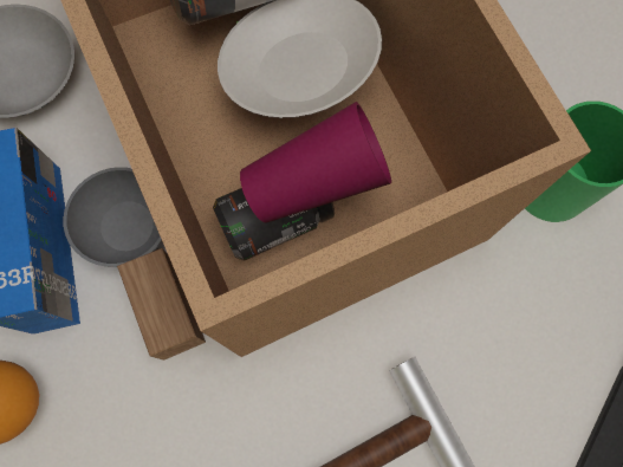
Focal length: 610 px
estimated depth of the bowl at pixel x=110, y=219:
58.1 cm
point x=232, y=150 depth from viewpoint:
60.2 cm
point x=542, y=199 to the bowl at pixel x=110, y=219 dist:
40.5 cm
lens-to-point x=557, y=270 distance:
57.5 cm
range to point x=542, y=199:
55.4 cm
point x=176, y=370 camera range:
54.9 cm
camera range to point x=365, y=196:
59.0 cm
